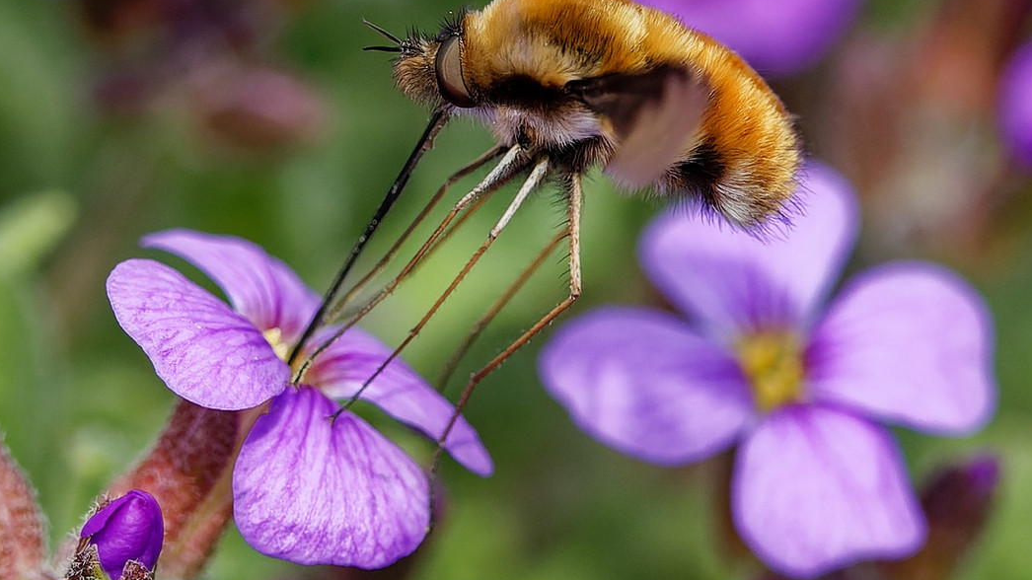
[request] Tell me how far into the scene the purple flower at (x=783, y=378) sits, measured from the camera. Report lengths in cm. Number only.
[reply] 9.8
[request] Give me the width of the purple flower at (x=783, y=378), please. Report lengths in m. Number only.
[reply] 0.015
